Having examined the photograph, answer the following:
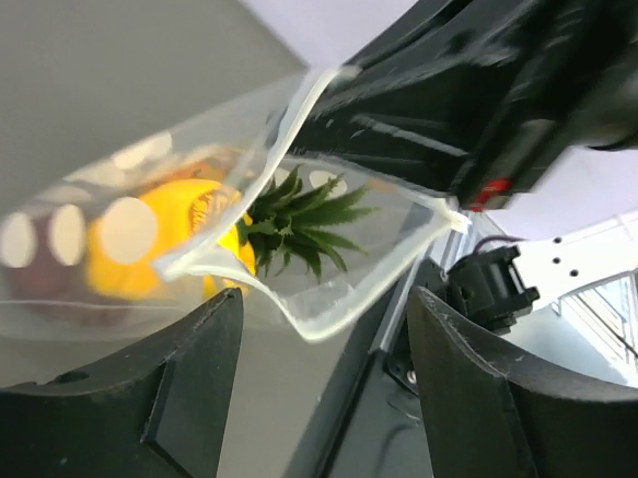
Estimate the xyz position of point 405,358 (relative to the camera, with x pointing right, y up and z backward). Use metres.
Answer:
(0.099, -0.137, -0.489)

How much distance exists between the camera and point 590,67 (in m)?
0.13

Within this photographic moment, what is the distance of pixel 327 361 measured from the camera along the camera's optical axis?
17.32 inches

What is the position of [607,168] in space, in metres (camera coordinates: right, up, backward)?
(0.441, 0.107, -0.645)

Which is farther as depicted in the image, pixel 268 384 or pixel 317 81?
pixel 268 384

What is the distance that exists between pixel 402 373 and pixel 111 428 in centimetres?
45.0

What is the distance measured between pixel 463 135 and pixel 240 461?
1.026 feet

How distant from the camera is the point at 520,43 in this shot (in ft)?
0.42

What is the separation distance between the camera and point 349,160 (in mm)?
176

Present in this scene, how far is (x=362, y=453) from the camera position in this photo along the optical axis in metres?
0.41

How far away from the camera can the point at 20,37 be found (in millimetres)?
403

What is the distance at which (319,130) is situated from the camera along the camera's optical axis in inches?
6.49

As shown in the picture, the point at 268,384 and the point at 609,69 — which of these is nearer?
the point at 609,69

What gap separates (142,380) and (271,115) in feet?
0.40

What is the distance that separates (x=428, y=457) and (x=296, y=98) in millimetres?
427

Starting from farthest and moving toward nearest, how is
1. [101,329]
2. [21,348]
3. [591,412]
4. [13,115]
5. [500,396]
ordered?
[13,115] → [101,329] → [21,348] → [500,396] → [591,412]

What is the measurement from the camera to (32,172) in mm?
355

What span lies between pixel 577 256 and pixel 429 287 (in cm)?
18.8

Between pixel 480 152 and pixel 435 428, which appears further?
pixel 480 152

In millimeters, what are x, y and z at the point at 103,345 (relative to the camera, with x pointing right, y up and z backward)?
(-167, -82, -329)

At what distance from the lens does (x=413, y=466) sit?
1.427ft

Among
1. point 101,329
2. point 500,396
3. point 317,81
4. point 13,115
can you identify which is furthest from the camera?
point 13,115

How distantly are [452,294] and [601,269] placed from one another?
5.67 inches
